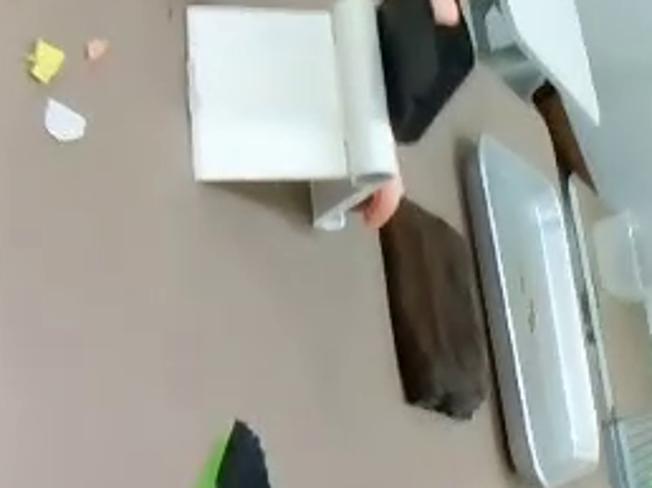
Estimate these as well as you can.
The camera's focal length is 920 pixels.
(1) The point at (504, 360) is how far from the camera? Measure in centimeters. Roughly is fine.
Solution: approximately 84 centimeters
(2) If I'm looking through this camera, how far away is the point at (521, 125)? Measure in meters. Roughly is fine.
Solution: approximately 1.17 meters
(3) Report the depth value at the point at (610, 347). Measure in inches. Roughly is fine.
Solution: approximately 87 inches
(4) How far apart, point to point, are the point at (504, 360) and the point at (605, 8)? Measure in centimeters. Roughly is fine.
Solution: approximately 309 centimeters
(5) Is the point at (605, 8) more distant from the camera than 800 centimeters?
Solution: no
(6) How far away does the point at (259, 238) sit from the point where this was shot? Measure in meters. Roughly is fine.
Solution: approximately 0.54 meters
